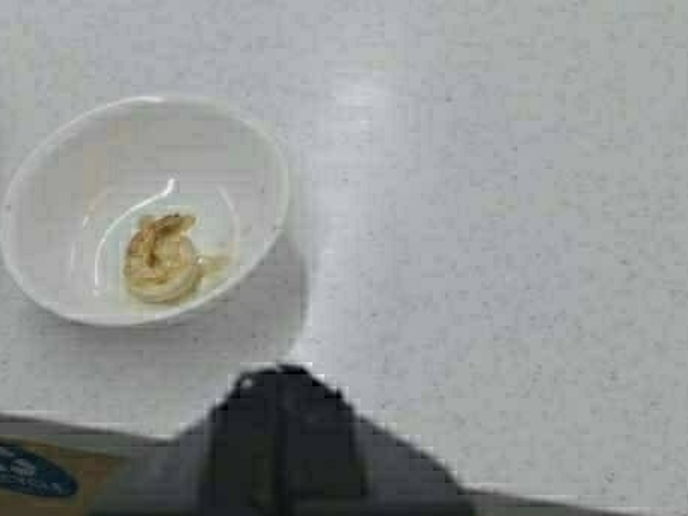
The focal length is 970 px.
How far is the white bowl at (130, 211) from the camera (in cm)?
47.6
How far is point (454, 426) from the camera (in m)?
0.436
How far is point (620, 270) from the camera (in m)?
0.465
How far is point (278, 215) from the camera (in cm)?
46.1
